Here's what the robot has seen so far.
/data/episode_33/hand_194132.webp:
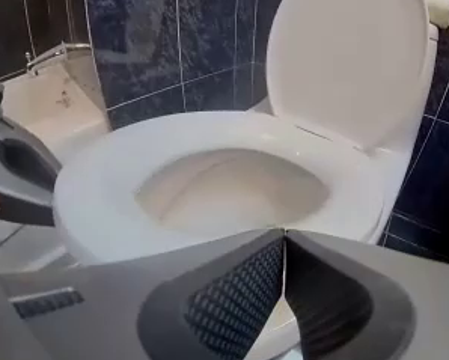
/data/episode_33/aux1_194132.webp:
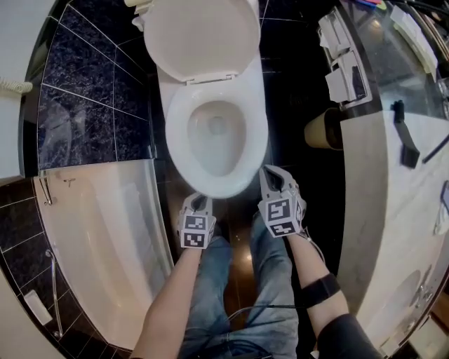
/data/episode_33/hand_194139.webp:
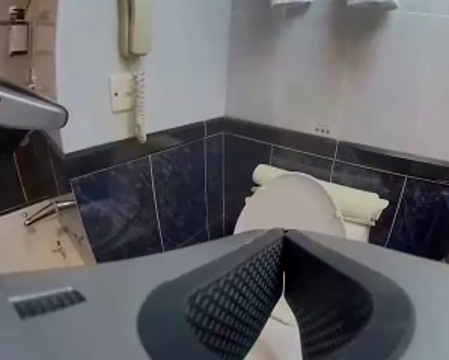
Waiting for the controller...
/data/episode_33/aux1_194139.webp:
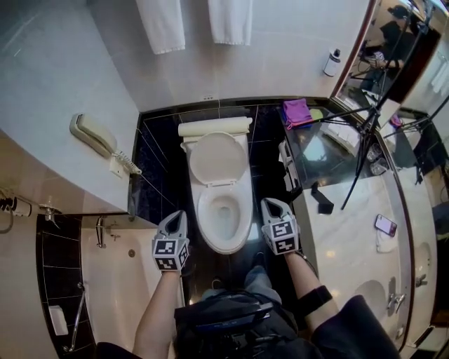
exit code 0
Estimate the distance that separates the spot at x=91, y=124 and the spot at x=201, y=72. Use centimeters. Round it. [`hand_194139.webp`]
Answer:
About 39 cm
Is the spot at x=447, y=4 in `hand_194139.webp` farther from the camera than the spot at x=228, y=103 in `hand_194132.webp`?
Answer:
No
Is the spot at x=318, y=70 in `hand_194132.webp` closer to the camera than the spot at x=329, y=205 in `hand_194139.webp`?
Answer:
Yes
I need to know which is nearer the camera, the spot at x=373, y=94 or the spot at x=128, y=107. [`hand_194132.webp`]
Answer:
The spot at x=373, y=94
